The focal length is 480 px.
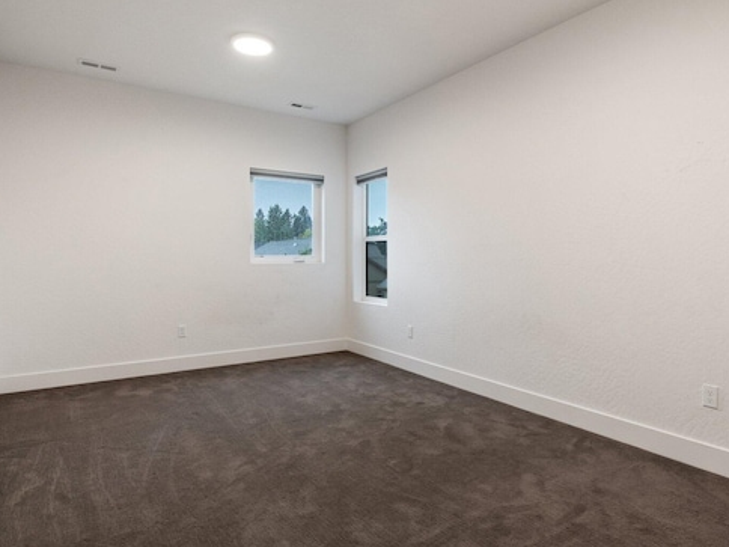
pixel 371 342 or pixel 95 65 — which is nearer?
pixel 95 65

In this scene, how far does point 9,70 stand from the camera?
4.10 metres

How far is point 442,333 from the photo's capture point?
14.1 feet

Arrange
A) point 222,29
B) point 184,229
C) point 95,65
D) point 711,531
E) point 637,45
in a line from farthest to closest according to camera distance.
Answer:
point 184,229
point 95,65
point 222,29
point 637,45
point 711,531

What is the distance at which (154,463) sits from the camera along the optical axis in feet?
8.84

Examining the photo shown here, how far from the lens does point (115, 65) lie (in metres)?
4.06

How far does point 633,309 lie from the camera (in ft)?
9.04

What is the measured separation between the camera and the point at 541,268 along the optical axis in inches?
131

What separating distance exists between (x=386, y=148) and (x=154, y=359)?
10.0 feet

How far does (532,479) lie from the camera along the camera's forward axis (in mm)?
2345

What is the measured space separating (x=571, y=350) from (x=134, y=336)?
378cm

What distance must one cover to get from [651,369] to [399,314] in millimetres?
2544

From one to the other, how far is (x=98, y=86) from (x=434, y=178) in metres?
3.06

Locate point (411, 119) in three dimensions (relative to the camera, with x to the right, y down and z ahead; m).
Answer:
(0.47, -1.48, 4.62)

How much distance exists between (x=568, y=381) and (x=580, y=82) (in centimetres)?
197

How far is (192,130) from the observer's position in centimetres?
483

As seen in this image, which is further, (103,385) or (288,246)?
(288,246)

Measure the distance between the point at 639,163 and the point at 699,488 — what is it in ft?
5.73

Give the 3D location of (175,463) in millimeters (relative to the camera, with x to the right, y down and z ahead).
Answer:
(-1006, 1019, 2687)

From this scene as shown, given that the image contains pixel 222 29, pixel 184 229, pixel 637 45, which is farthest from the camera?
pixel 184 229

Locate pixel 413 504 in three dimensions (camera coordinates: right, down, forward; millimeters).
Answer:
(224, 1029, 2158)

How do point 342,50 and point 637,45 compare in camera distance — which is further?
point 342,50

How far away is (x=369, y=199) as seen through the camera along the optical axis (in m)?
5.62
